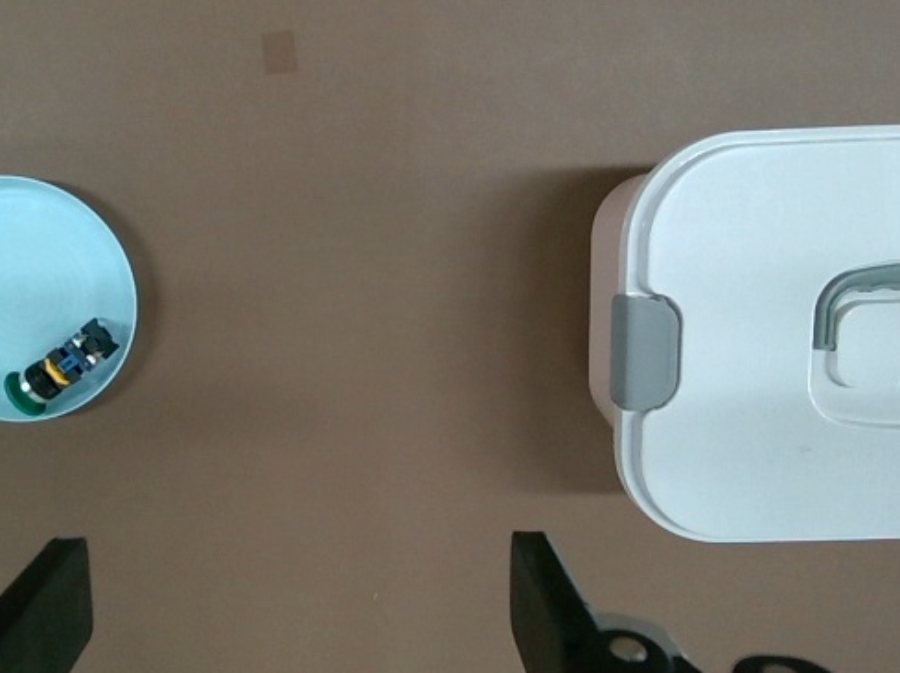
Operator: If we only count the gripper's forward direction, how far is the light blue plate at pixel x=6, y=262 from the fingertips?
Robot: 0.373 m.
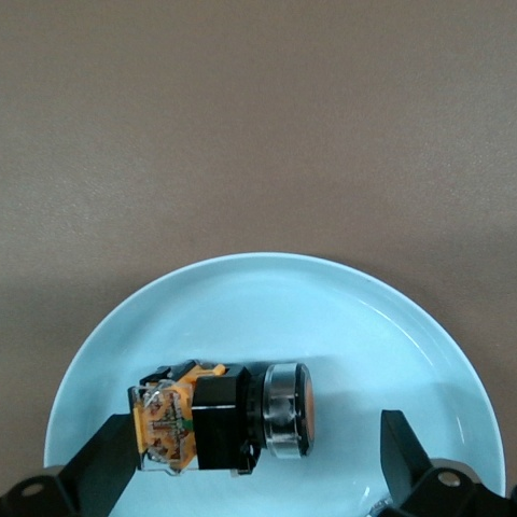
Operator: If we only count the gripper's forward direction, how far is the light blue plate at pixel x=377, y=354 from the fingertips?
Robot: 0.011 m.
